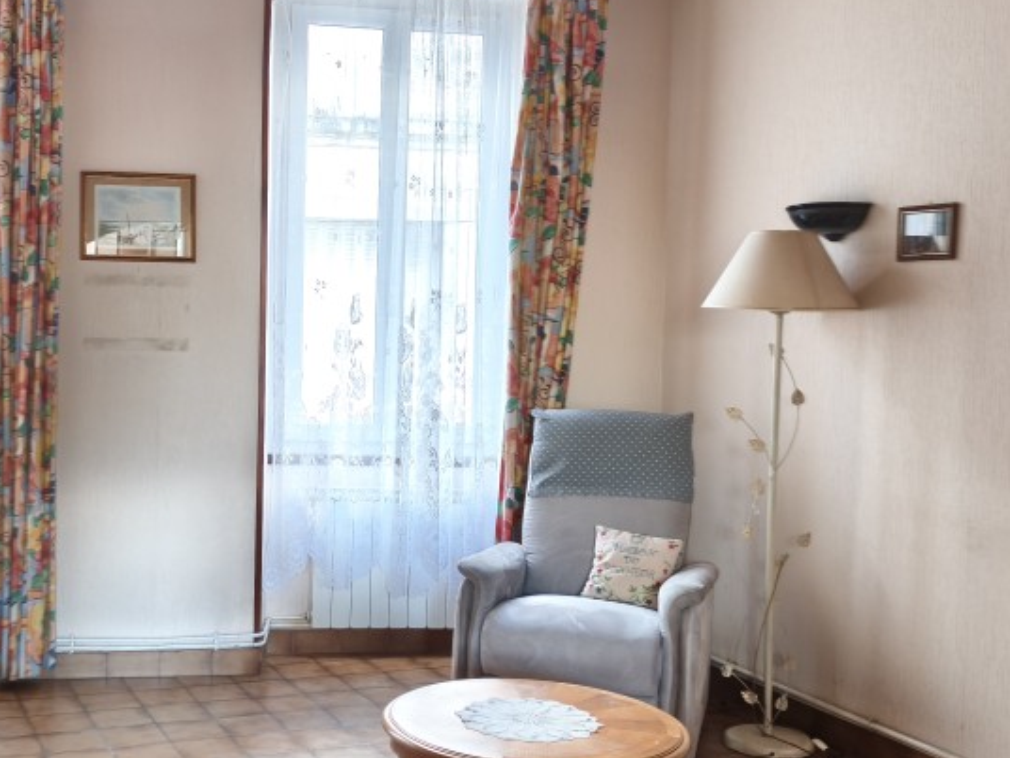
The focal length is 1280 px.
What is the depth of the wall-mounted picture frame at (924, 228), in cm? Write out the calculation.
Opposite edges: (896, 232), (959, 232)
Real size ~ 20.0 cm
Size in pixels = 959 - 896 = 63 px
Depth = focal length * real size / size in pixels = 1280 * 20.0 / 63 = 406.3 cm
